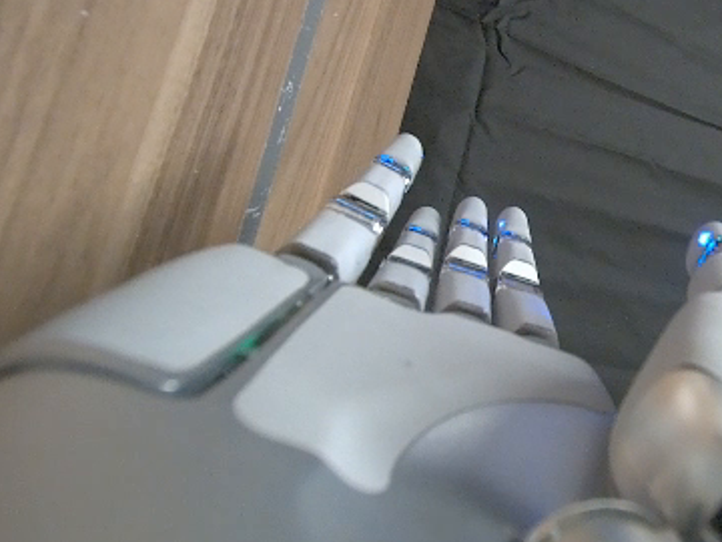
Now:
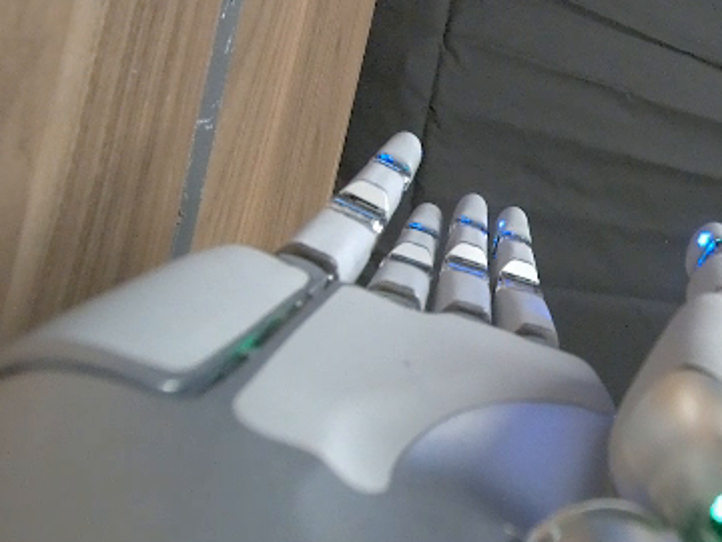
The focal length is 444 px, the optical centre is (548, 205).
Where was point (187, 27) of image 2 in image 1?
[247, 123]
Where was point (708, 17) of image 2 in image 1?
out of view
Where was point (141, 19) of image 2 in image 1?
[207, 121]
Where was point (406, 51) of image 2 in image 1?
[438, 123]
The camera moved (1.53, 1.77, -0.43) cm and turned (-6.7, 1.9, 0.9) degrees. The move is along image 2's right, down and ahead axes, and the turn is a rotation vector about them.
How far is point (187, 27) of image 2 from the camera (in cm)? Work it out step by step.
Match in image 1: (247, 123)
Lens distortion: small, but non-square pixels can throw off triangulation
Depth by eye ~ 19.8 cm
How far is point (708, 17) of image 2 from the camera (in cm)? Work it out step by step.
Match in image 1: out of view, so can't triangulate
Depth by eye ~ 71.2 cm
